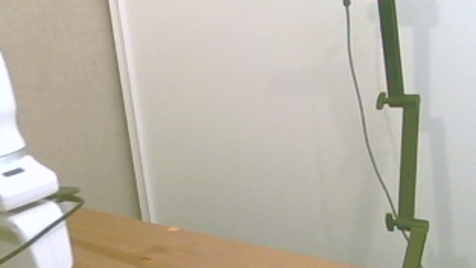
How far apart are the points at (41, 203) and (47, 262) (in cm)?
5.8
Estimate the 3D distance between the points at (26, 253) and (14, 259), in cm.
3.0
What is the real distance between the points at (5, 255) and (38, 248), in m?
0.07
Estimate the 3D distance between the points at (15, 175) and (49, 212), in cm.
4.9
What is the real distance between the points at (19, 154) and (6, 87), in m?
0.07
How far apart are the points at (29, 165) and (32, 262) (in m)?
0.10
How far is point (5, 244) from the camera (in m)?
0.62
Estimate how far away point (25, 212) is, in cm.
57.3
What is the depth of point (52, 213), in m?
0.58
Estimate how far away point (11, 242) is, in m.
0.60
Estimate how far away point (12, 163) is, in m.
0.61
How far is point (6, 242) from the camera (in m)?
0.61
